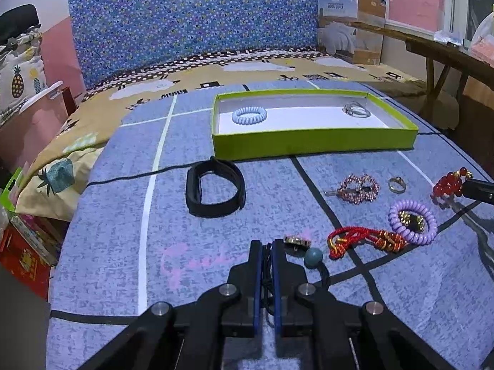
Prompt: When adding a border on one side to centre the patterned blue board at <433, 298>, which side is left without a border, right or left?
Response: left

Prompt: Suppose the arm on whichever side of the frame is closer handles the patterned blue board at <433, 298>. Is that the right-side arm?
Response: yes

